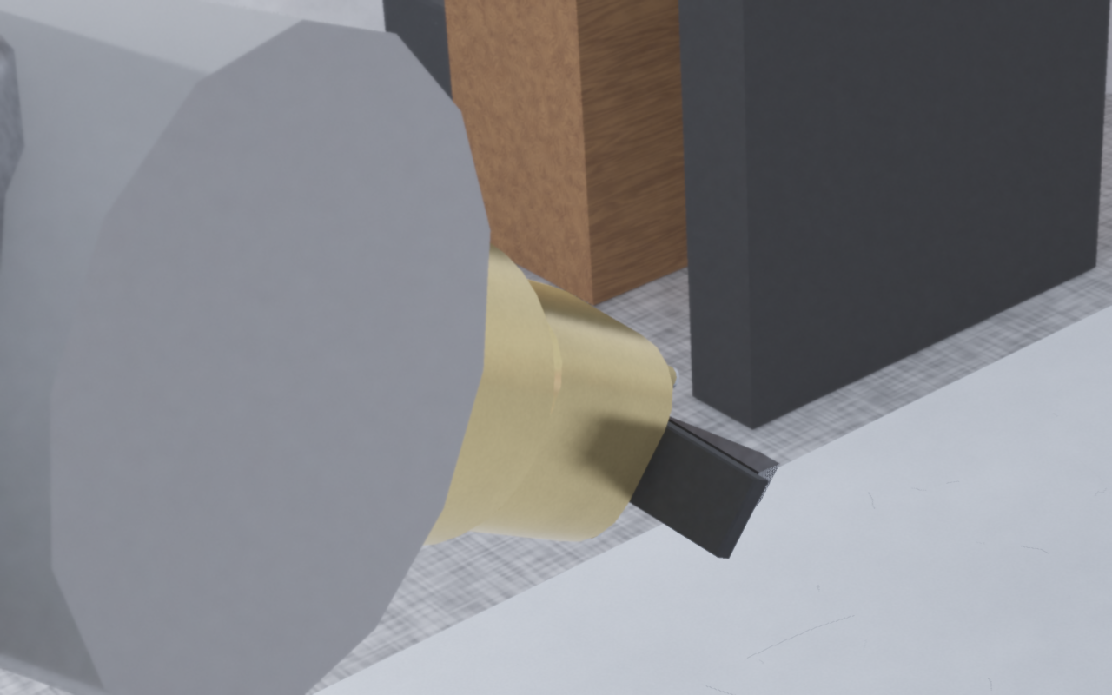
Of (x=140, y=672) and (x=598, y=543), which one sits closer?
(x=140, y=672)

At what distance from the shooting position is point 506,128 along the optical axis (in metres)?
2.510

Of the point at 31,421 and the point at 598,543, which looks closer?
the point at 31,421

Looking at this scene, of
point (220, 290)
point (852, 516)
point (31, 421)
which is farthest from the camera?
point (852, 516)

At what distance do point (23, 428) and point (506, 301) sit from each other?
5.98 inches

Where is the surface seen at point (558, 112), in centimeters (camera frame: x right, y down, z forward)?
(0.2, -22.8, 242.7)

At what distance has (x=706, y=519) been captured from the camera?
499mm

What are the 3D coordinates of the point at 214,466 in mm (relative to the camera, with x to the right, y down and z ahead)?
(-46, 16, 336)

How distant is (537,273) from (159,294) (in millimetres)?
2241

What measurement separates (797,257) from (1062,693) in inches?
60.91

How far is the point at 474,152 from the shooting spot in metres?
2.575

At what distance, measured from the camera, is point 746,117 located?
211.8 cm

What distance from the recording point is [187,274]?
0.322 meters

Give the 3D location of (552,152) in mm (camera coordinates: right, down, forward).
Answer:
(-3, -192, 2458)

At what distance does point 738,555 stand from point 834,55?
1451mm

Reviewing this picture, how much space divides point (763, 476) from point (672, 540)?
0.244m

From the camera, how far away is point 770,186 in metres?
2.166

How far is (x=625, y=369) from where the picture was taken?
48.6 centimetres

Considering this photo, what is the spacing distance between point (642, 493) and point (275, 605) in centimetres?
16.2

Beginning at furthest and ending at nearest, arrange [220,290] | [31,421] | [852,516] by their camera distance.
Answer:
1. [852,516]
2. [220,290]
3. [31,421]

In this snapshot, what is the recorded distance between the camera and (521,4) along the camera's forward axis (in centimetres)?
241.4

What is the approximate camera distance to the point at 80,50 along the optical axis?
12.89 inches
